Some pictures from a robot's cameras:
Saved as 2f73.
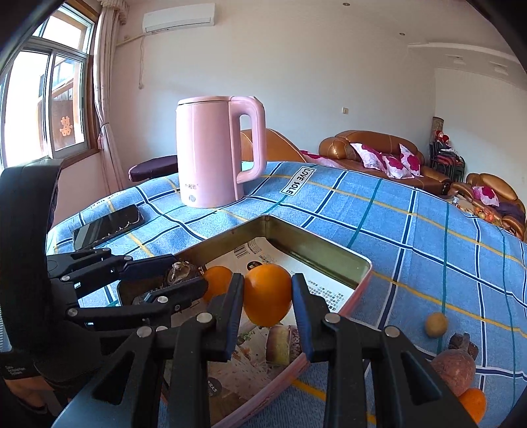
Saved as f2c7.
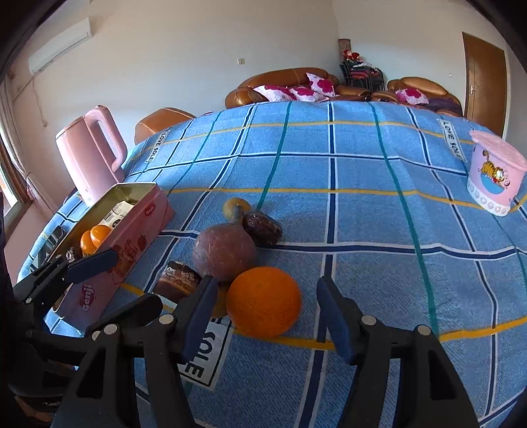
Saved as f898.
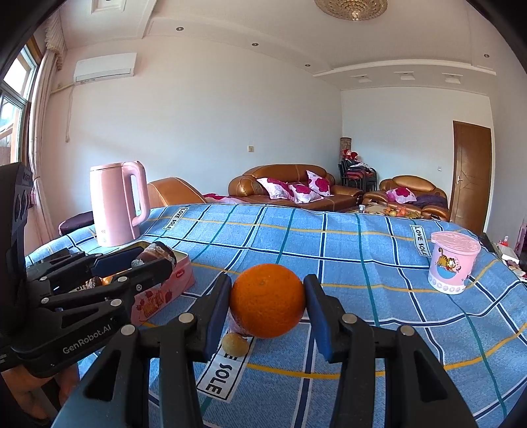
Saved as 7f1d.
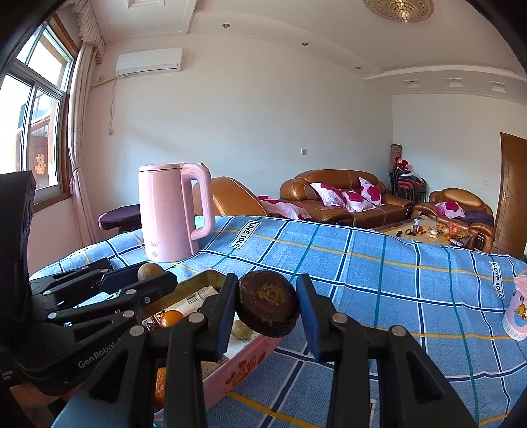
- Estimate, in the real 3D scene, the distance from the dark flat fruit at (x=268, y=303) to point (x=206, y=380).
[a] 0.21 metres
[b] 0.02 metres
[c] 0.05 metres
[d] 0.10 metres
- d
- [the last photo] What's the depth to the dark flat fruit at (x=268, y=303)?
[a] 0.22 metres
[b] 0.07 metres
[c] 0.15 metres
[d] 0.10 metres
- d
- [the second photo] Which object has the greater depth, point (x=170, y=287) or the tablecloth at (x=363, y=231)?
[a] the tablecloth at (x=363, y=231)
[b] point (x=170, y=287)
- a
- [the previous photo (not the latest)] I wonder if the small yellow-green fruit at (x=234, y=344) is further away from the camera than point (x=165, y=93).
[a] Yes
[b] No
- b
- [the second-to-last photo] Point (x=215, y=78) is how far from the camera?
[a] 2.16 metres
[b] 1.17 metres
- a
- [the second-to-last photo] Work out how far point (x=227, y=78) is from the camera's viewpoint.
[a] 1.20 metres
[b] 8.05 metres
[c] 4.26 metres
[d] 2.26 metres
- d
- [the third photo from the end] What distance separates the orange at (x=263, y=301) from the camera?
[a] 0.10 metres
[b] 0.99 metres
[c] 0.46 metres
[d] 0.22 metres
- a
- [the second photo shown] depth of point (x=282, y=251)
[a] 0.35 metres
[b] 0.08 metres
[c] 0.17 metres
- c
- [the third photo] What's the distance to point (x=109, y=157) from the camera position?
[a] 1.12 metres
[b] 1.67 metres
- b
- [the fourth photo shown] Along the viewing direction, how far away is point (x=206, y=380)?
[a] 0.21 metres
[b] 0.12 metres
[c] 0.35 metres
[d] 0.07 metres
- b
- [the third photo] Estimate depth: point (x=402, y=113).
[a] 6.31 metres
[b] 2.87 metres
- b
